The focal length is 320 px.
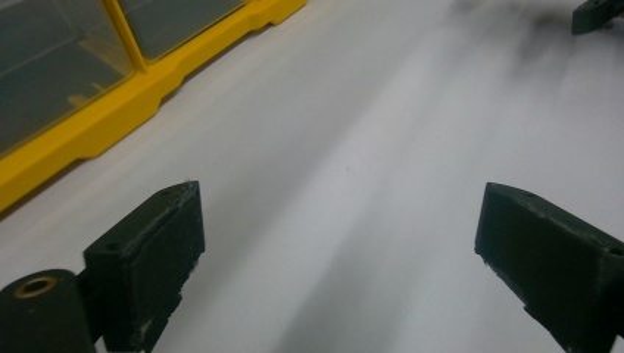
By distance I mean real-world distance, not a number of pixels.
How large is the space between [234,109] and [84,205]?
114 millimetres

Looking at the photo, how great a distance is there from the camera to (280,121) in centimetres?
23.4

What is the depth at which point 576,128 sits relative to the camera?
0.802 feet

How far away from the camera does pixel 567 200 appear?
0.21 metres

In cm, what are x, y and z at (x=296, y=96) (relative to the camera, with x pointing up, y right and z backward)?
(6.3, -1.2, -24.9)

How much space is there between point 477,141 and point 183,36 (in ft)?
0.74

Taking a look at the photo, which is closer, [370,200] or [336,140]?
[370,200]

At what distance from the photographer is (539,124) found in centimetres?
24.5

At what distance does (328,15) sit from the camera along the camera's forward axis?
316 mm

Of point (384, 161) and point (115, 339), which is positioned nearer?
point (115, 339)

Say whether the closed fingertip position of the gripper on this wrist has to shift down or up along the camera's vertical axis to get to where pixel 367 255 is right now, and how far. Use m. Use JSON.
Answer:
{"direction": "down", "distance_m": 0.037}

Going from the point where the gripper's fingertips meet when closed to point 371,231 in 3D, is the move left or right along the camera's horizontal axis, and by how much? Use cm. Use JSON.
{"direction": "right", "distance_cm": 2.6}

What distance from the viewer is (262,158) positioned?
215mm

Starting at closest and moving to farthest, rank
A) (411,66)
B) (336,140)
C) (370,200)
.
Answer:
1. (370,200)
2. (336,140)
3. (411,66)

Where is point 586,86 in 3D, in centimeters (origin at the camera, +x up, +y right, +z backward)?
(7.8, 23.6, -27.3)

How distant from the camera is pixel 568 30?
32.1cm

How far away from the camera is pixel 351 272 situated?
17.5 centimetres

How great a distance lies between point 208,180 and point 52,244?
8.9 centimetres

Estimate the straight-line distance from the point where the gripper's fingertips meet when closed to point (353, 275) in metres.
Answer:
0.08

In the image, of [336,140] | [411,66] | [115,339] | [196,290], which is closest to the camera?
[115,339]

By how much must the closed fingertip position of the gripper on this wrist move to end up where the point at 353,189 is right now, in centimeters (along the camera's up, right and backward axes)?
(0.0, 1.7, -9.2)

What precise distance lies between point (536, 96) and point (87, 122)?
330mm

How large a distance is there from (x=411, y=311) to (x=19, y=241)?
213mm

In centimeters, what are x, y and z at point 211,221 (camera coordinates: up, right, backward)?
(-2.6, -5.9, -18.8)

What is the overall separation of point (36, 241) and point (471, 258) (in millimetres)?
243

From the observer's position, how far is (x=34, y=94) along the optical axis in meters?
0.17

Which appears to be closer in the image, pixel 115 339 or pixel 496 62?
pixel 115 339
